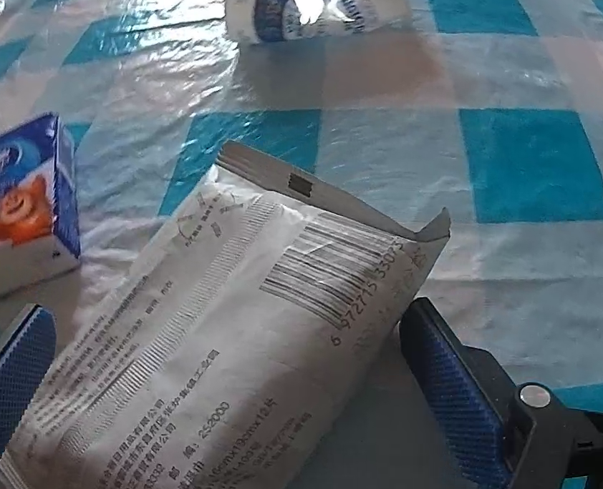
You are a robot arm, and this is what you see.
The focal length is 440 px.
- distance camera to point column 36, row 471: 98 millimetres
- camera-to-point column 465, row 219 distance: 141 millimetres
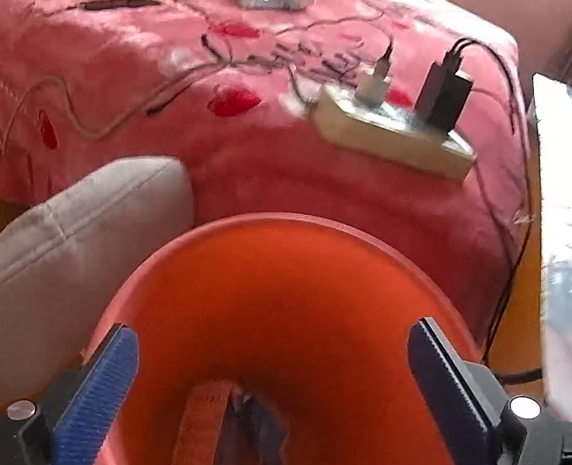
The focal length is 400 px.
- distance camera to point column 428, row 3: 1218 millimetres
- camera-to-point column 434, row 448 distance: 214 millimetres
